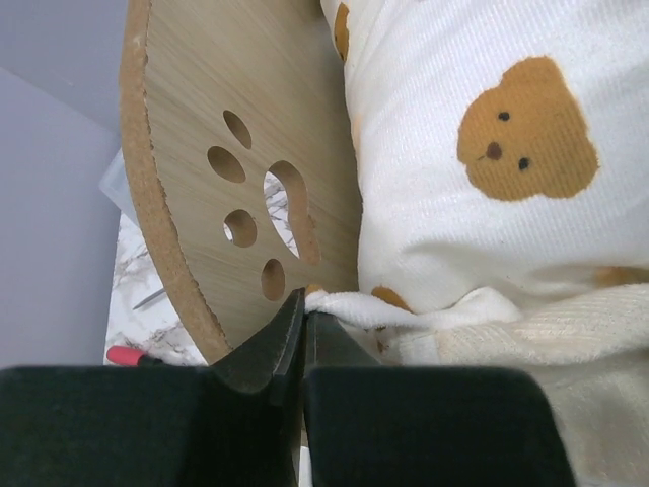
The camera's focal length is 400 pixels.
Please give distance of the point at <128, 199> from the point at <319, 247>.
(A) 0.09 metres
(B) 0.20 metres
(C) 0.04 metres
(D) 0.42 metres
(D)
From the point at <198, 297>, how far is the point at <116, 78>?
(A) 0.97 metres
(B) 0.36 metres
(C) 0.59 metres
(C)
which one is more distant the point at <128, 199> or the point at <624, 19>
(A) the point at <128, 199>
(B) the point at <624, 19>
(A)
